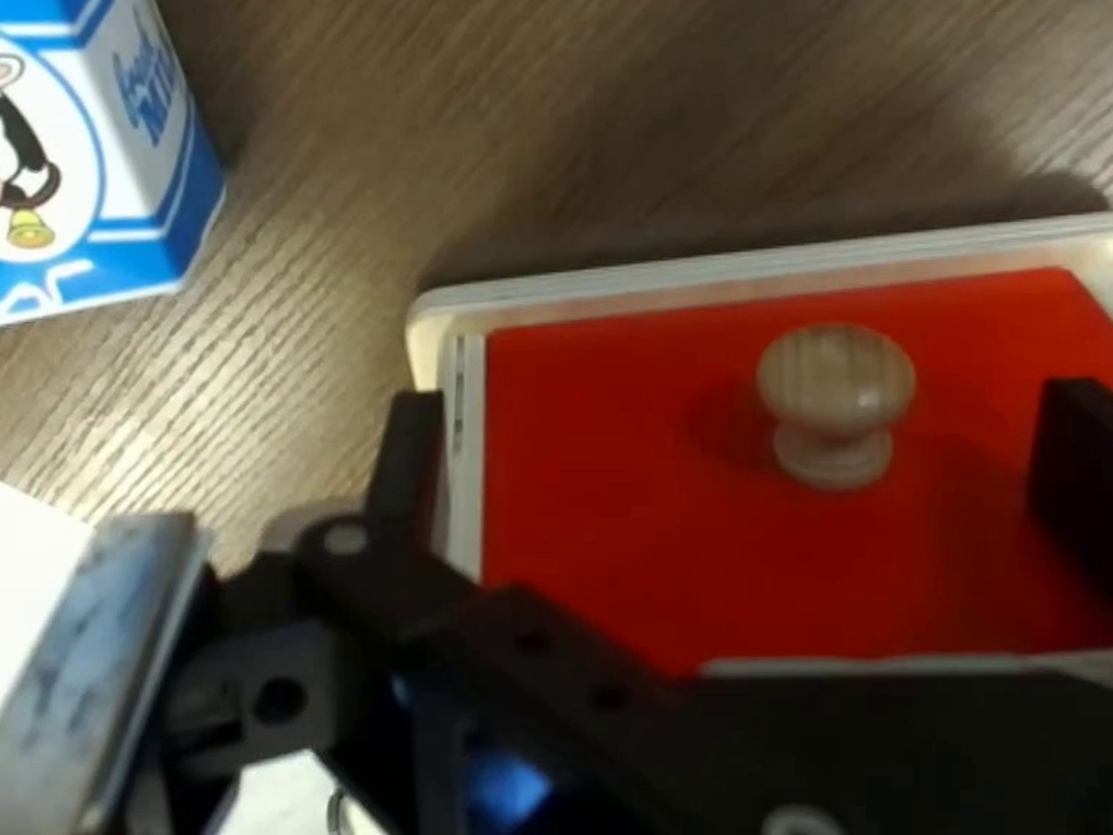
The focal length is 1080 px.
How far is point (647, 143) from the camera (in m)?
0.21
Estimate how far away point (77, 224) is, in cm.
17.2
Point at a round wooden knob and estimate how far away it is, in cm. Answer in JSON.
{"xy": [835, 377], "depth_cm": 16.2}
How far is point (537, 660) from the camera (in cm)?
8.8
